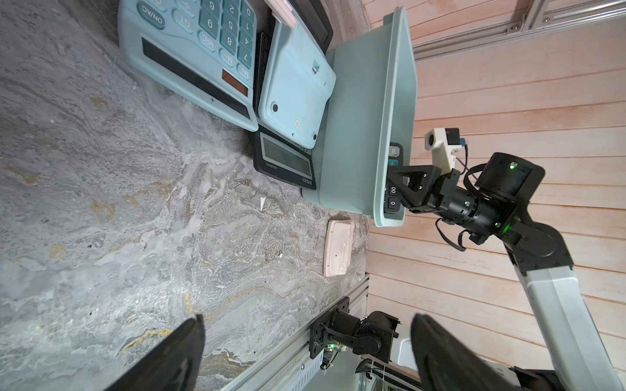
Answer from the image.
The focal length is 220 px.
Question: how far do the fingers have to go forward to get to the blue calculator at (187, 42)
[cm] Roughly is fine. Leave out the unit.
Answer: 15

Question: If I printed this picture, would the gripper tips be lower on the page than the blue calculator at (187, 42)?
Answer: yes

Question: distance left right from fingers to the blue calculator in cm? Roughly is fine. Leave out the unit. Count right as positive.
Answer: -10

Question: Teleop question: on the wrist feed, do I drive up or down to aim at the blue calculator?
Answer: up

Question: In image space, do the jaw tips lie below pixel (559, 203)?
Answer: yes

